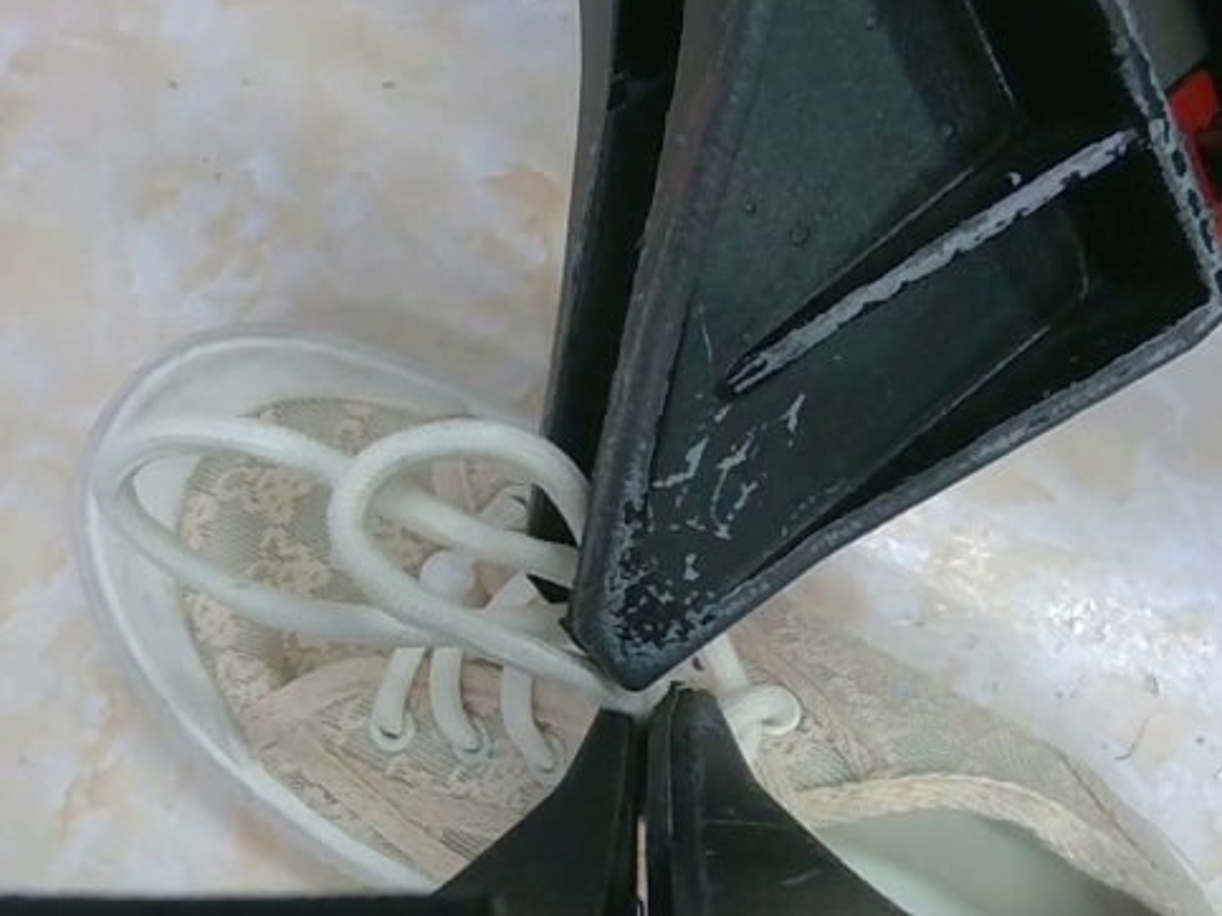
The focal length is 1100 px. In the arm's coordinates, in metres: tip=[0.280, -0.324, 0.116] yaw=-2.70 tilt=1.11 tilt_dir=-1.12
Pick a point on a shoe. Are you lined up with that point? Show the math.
Shoe: at (365, 717)
Where the gripper would land, going straight down: (670, 767)
Gap right in the picture ≈ -0.054 m
Gap up in the picture ≈ 0.006 m
Picture right, in the arm's axes = (cos(yaw), sin(yaw)) = (cos(-2.70), sin(-2.70)) = (-0.904, -0.427)
Picture up, in the arm's axes = (-sin(yaw), cos(yaw)) = (0.427, -0.904)
Move = gap right × picture right + gap up × picture up = -0.054 × (-0.904, -0.427) + 0.006 × (0.427, -0.904) = (0.051, 0.018) m
New position = tip + move = (0.280, -0.324) + (0.051, 0.018) = (0.331, -0.306) m
Distance to move = √(0.051² + 0.018²) = 0.054 m
Lined up (within 0.02 m)? 0.054 ≥ 0.02, so no
